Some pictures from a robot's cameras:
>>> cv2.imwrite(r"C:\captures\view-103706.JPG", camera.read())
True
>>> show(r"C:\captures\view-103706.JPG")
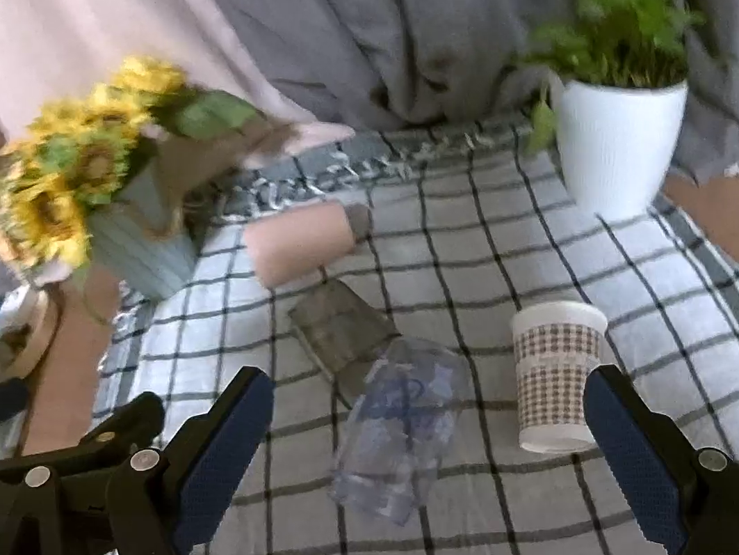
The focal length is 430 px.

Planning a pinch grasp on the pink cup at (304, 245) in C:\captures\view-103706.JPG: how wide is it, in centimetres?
7cm
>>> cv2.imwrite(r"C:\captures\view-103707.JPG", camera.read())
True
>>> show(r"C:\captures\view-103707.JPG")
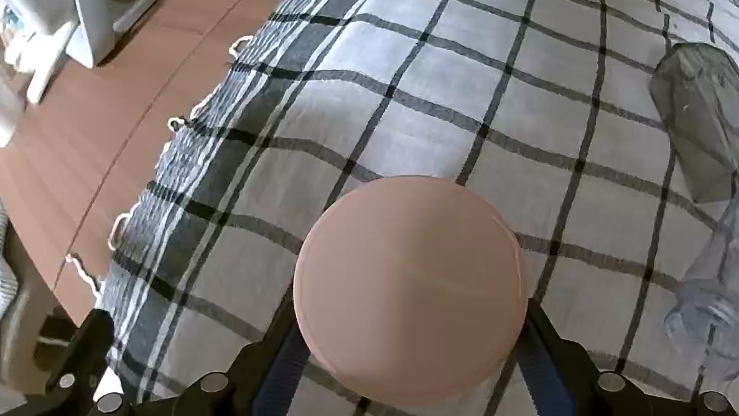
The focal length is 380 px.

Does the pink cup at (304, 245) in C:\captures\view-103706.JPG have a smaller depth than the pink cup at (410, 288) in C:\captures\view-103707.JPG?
No
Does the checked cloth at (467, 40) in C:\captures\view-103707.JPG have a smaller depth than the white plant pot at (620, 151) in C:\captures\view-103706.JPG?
Yes
